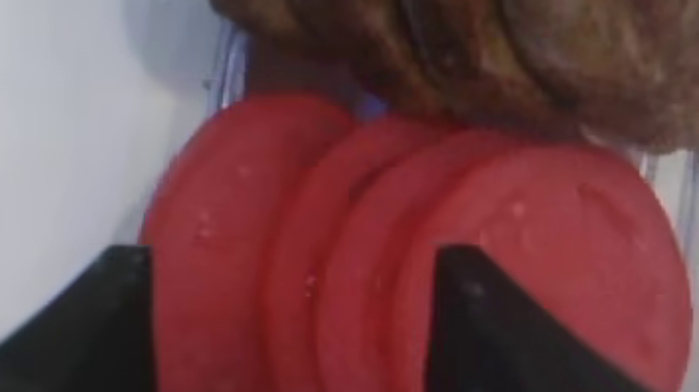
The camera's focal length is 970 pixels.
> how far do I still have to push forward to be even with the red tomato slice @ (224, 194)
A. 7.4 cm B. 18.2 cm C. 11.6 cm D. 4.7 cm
A
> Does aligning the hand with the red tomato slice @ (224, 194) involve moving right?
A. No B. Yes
A
